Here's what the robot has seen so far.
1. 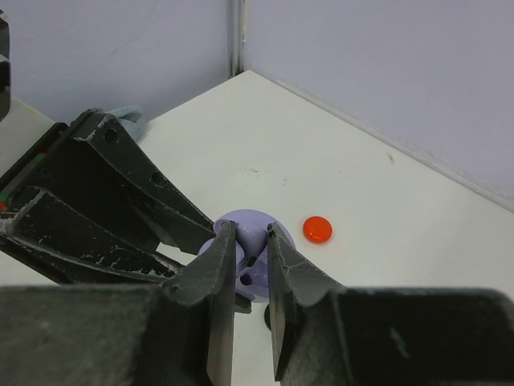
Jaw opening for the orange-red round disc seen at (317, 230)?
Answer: 4.8 centimeters
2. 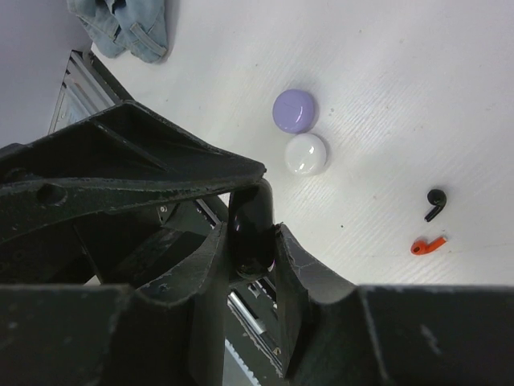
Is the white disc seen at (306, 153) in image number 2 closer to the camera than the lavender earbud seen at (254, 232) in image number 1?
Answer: no
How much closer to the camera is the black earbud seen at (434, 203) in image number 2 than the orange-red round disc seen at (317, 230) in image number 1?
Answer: 22.7 centimeters
